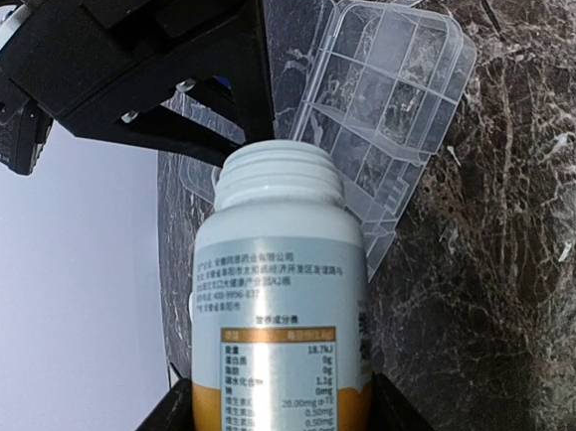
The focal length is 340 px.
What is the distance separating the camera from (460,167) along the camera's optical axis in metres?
0.106

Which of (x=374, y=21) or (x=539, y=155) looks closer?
(x=539, y=155)

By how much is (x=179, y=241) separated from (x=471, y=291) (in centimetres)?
33.3

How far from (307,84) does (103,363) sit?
1.633ft

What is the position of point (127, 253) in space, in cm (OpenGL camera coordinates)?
(-24.3, -5.9, -47.8)

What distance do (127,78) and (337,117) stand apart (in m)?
0.104

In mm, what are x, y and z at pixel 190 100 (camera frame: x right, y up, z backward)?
(-108, 128, -354)

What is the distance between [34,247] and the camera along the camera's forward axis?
400mm

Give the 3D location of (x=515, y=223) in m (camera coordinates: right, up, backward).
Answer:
(0.070, -0.003, -0.089)

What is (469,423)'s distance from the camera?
95 mm

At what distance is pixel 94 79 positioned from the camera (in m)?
0.072

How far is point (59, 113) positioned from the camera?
79mm

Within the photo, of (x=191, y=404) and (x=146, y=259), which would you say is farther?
(x=146, y=259)

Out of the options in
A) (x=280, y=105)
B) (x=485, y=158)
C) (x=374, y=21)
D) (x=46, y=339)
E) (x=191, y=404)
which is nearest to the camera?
(x=191, y=404)

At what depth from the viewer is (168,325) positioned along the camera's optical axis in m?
0.444

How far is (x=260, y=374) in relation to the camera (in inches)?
2.57

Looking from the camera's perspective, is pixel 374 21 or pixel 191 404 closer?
pixel 191 404

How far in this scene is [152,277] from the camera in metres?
0.495

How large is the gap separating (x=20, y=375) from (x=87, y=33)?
0.550 meters

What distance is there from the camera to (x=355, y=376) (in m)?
0.071

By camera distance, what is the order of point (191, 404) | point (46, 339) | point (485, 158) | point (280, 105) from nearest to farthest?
point (191, 404) → point (485, 158) → point (280, 105) → point (46, 339)

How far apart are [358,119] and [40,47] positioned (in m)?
0.125

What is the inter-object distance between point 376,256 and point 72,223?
18.21 inches
